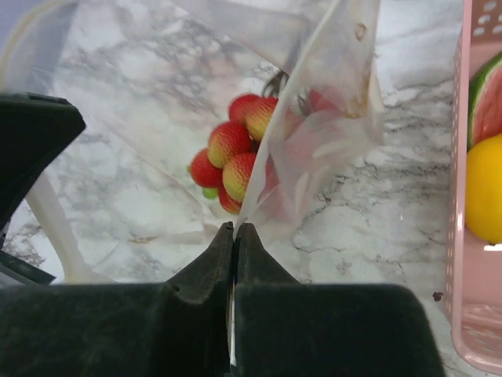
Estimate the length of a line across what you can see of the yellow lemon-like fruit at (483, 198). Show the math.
Real span ≈ 8.0 cm
Edge pixels: (483, 140), (483, 239)
Span in the image = 239 - 140 = 99 px
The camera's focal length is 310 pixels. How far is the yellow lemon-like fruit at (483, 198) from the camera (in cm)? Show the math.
Distance from the camera = focal length · real span / span in the image = 310 · 8.0 / 99 = 25.1 cm
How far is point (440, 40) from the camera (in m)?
0.319
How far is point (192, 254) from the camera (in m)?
0.389
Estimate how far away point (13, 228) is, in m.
0.533
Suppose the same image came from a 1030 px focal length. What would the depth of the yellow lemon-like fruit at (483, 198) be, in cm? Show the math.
Distance from the camera = focal length · real span / span in the image = 1030 · 8.0 / 99 = 83.2 cm
